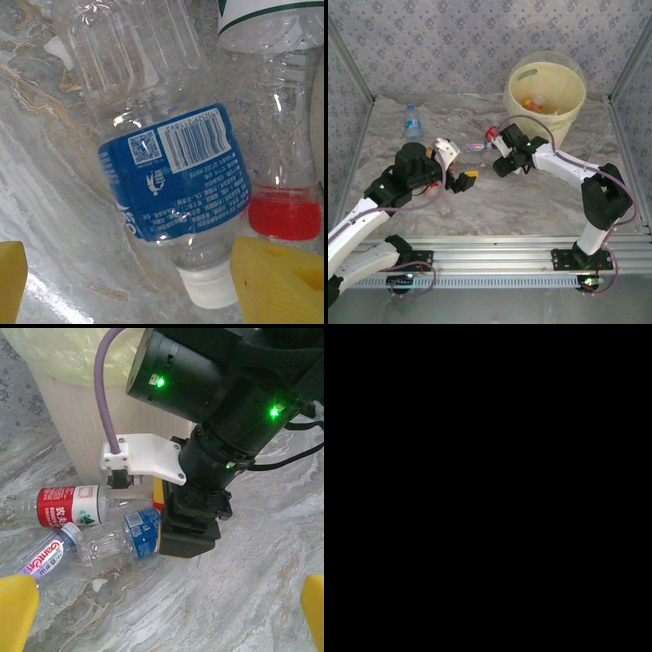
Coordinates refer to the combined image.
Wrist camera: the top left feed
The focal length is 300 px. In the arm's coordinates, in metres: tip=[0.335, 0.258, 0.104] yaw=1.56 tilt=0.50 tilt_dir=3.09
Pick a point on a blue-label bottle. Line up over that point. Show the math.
Blue-label bottle: pixel (173, 177)
Spot straight below the gripper: (126, 225)
Error right in the image ≈ 0.019 m
Error up in the image ≈ 0.021 m
Image right, in the arm's axes = (cos(yaw), sin(yaw)) = (cos(1.56), sin(1.56)) = (0.011, 1.000)
Image up, in the arm's axes = (-sin(yaw), cos(yaw)) = (-1.000, 0.011)
Move = error right * image right + error up * image up = 0.019 * (0.011, 1.000) + 0.021 * (-1.000, 0.011) = (-0.021, 0.019) m
New position = tip + move = (0.335, 0.258) + (-0.021, 0.019) = (0.314, 0.277) m
Distance to move = sqrt((-0.021)^2 + 0.019^2) = 0.028 m
Lined up to begin with (within 0.02 m)? 0.028 >= 0.02, so no
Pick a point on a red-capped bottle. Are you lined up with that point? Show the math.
Red-capped bottle: pixel (285, 212)
Spot straight below the gripper: (126, 225)
Error right in the image ≈ 0.074 m
Error up in the image ≈ 0.003 m
Image right, in the arm's axes = (cos(yaw), sin(yaw)) = (cos(1.56), sin(1.56)) = (0.011, 1.000)
Image up, in the arm's axes = (-sin(yaw), cos(yaw)) = (-1.000, 0.011)
Move = error right * image right + error up * image up = 0.074 * (0.011, 1.000) + 0.003 * (-1.000, 0.011) = (-0.002, 0.074) m
New position = tip + move = (0.335, 0.258) + (-0.002, 0.074) = (0.333, 0.332) m
Distance to move = sqrt((-0.002)^2 + 0.074^2) = 0.074 m
Lined up (within 0.02 m)? 0.074 >= 0.02, so no
